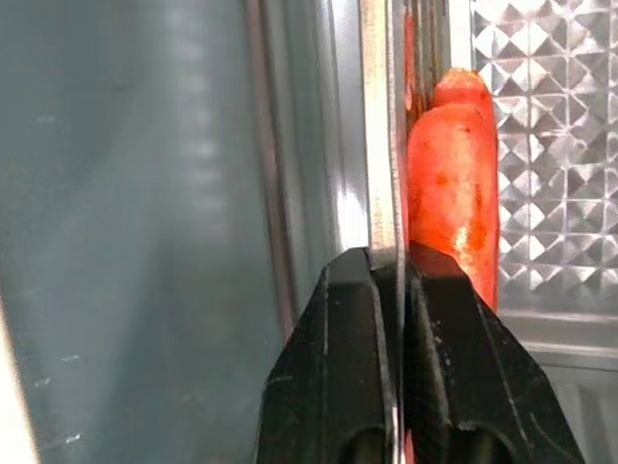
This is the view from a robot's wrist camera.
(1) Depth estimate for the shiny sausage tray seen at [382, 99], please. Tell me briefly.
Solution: 7.6 centimetres, roughly.
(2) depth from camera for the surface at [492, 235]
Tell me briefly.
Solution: I'd say 10.5 centimetres.
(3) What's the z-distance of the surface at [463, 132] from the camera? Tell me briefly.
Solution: Its depth is about 10.1 centimetres.
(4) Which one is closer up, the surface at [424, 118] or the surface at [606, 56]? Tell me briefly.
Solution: It looks like the surface at [424, 118] is nearer.
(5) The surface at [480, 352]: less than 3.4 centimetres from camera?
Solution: no
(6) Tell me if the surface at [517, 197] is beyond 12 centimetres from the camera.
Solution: yes
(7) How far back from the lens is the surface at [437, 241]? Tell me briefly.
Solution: Close to 9.7 centimetres.
